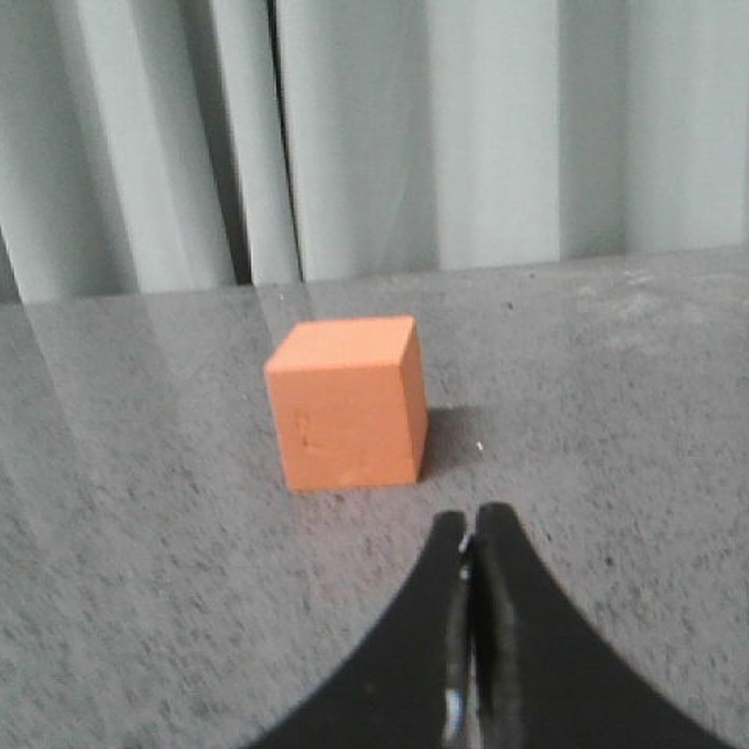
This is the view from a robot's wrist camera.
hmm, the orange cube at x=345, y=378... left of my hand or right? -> Left.
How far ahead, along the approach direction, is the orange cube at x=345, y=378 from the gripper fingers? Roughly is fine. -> 21 cm.
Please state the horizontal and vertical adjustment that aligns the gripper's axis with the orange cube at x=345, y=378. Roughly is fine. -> 6 cm to the left, 5 cm down.
